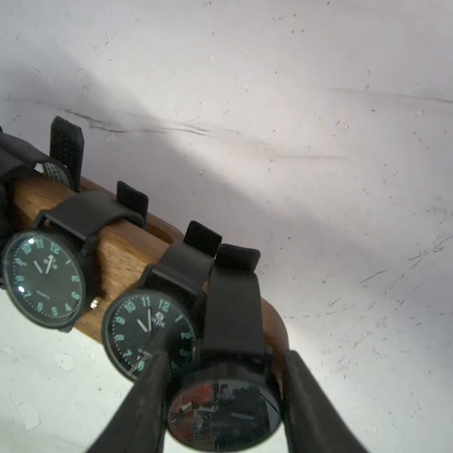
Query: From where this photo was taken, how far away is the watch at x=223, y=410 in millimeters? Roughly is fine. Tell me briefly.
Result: 81mm, roughly.
